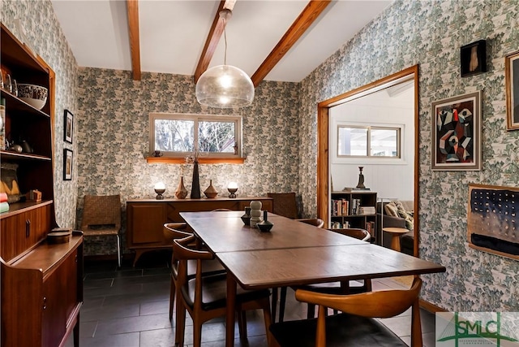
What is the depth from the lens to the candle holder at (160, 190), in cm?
488.3
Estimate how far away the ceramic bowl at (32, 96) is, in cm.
201.0
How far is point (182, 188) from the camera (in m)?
4.973
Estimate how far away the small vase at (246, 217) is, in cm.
271.3
